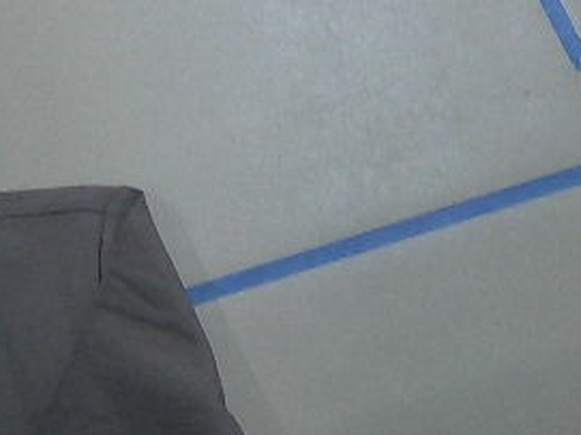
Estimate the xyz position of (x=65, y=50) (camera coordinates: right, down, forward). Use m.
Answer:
(-0.121, -0.089, 0.536)

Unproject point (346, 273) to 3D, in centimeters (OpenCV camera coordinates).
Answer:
(2.6, 2.6, 46.7)

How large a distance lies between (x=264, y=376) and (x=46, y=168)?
6.24 inches

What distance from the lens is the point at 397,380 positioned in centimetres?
44.2

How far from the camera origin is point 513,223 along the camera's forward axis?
0.473 m

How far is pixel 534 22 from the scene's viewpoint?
1.719ft

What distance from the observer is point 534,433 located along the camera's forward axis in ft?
1.401

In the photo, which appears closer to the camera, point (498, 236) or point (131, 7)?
point (498, 236)

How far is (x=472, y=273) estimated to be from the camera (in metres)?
0.463

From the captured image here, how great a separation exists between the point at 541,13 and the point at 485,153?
0.296ft

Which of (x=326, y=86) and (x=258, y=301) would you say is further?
(x=326, y=86)

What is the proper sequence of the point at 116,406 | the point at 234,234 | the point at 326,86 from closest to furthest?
the point at 116,406 → the point at 234,234 → the point at 326,86

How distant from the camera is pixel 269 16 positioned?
0.537m

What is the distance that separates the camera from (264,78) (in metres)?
0.520

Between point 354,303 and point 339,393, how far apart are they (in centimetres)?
4.4

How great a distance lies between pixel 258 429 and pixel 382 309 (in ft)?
0.262

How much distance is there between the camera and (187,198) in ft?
1.609

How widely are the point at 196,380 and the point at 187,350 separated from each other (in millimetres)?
15

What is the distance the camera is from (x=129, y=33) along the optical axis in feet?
1.766

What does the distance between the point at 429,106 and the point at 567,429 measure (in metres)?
0.175

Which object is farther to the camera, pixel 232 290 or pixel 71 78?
pixel 71 78

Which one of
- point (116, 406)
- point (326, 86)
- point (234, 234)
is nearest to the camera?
point (116, 406)

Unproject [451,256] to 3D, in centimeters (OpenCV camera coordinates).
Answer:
(7.6, 1.8, 46.8)
